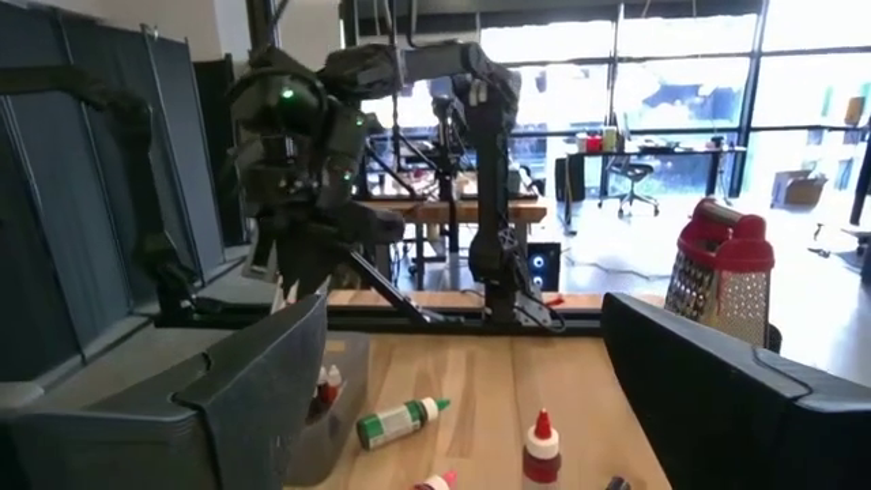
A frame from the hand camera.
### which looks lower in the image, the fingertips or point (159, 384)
point (159, 384)

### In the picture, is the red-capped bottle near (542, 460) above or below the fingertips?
below

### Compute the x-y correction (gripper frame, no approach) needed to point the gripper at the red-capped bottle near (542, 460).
right: 3.3 inches, then down: 10.1 inches

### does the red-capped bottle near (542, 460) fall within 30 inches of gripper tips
yep

